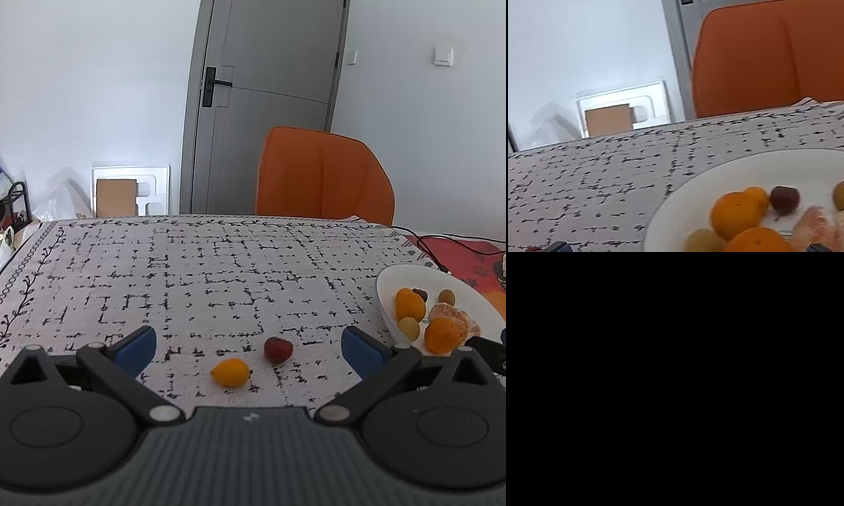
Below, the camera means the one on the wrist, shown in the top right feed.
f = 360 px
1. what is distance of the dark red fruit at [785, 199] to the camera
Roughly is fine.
The depth is 0.28m.
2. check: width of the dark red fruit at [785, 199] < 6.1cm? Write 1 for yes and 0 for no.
1
